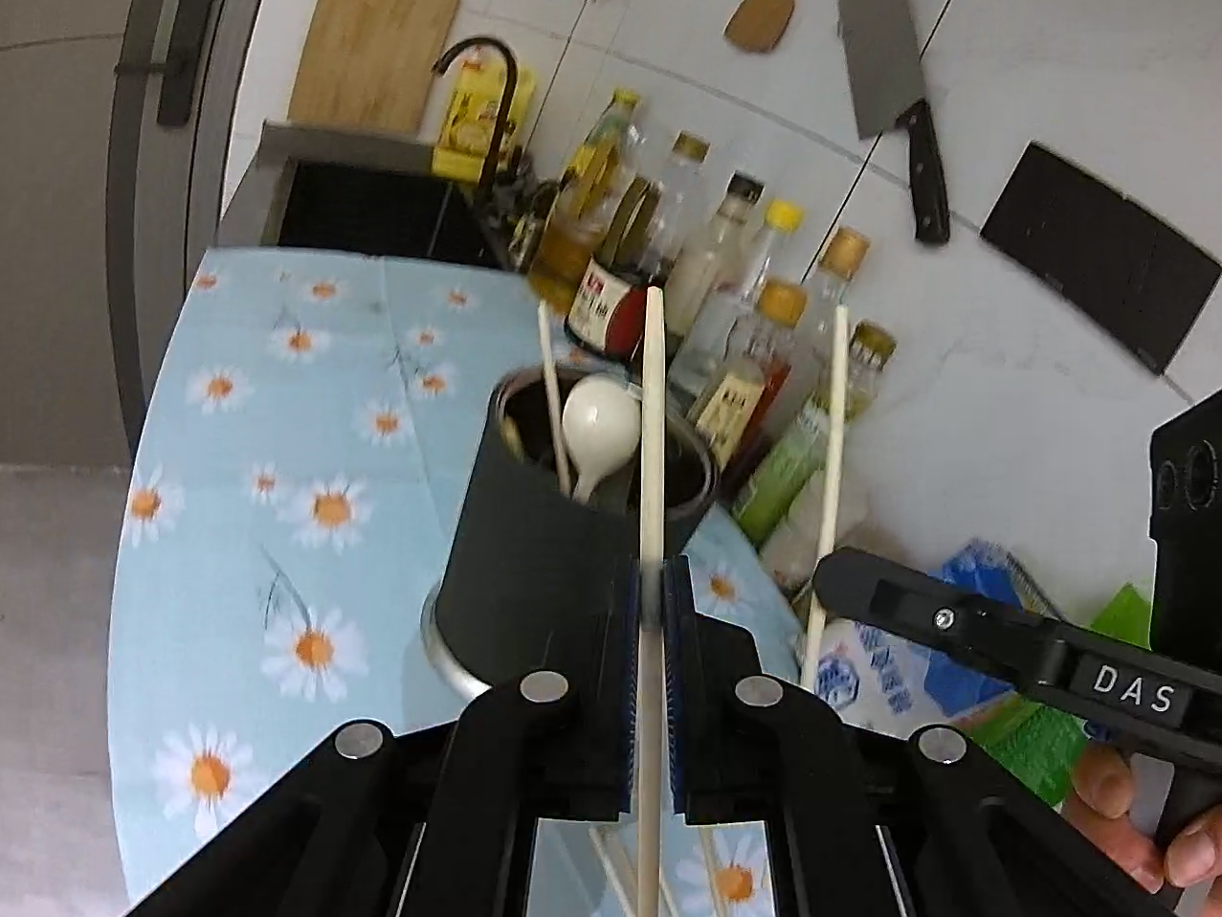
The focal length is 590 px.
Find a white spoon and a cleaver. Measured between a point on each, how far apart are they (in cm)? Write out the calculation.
White spoon: pixel (601, 420), depth ≈ 28.4 cm
Cleaver: pixel (882, 53), depth ≈ 42.0 cm
Gap across the image ≈ 40.0 cm
Depth gap = 42.0 - 28.4 = 13.6 cm
Distance = sqrt(gap across the image^2 + depth gap^2) = sqrt(40.0^2 + 13.6^2) = 42.2 cm
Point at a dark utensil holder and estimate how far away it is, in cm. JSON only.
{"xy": [532, 558], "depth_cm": 23.0}
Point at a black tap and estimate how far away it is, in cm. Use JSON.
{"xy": [510, 61], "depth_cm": 80.7}
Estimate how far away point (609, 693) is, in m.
0.081
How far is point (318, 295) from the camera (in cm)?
52.4
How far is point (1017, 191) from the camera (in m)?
0.344
